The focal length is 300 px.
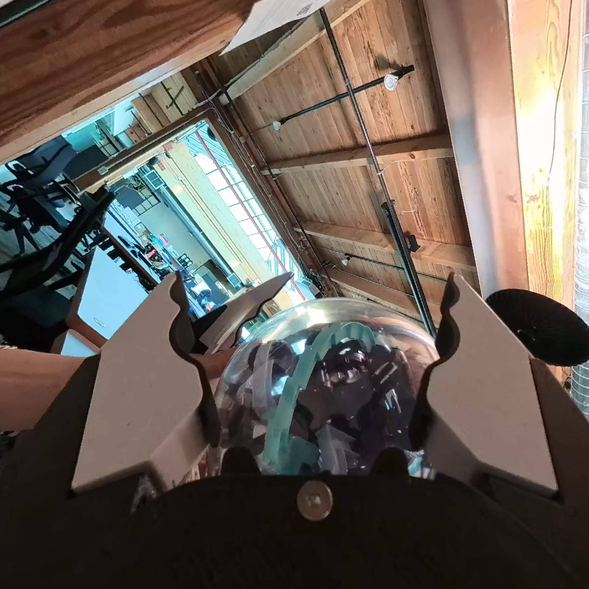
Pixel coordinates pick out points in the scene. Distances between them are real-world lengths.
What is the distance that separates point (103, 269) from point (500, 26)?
216.8 centimetres

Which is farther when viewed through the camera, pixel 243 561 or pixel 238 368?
pixel 238 368

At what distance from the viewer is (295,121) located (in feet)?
13.662

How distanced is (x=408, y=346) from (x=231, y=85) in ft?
17.133

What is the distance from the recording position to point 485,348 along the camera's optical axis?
81 millimetres

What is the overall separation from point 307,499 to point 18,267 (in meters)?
1.893

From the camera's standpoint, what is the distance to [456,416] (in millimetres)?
65

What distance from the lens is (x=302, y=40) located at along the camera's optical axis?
277.4cm

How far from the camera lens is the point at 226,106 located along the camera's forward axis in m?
5.026

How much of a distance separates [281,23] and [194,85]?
4816 mm

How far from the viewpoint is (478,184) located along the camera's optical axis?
6.157 feet

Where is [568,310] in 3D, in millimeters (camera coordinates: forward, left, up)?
(996, -979, -58)

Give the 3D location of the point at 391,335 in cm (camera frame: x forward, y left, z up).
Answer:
(16.7, -5.6, -2.3)

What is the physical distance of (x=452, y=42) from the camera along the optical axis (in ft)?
4.170

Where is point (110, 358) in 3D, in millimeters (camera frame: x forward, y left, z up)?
(85, 49, -17)

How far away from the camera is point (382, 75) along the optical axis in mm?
2682

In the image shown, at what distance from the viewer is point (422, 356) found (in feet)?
0.522

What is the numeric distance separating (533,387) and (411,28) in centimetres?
312.1

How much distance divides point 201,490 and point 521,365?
0.081 meters

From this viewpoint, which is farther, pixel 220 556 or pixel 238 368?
pixel 238 368
